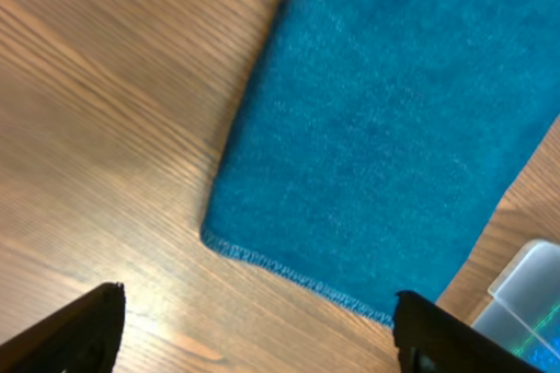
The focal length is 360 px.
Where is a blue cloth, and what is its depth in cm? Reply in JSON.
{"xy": [421, 72], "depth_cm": 24.0}
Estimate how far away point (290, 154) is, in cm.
25.5
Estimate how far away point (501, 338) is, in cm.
36.1
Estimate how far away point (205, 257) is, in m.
0.314
